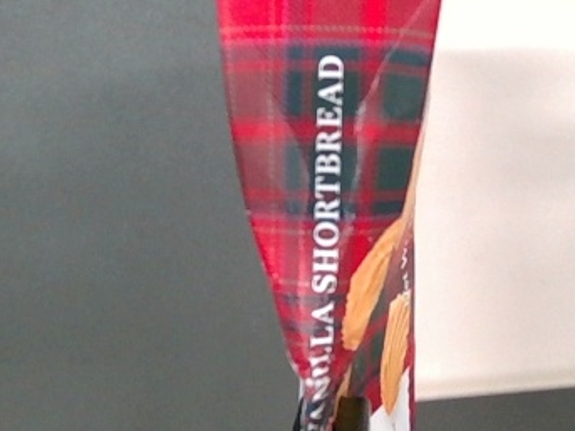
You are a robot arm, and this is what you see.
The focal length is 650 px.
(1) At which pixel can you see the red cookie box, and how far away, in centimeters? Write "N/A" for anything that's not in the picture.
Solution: 334,185, 11.8 centimeters
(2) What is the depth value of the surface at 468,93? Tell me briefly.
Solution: Approximately 32.7 centimeters.
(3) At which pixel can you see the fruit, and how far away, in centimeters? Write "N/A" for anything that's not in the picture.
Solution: N/A
